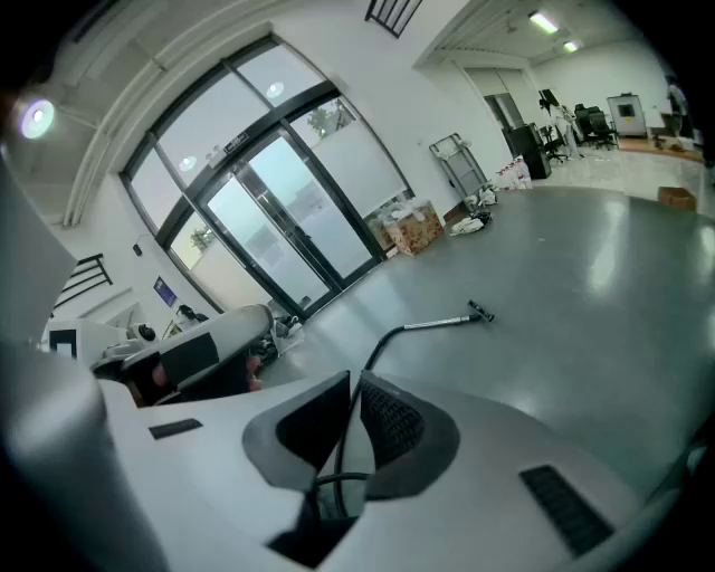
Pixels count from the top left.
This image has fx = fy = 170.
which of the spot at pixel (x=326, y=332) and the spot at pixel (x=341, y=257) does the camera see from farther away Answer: the spot at pixel (x=341, y=257)
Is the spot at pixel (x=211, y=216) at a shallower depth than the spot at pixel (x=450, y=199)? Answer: yes
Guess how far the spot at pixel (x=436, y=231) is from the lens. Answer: 206cm
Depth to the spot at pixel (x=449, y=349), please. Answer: 90cm
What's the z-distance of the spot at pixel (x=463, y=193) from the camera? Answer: 197cm
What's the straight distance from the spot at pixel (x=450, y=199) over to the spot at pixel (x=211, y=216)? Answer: 338cm
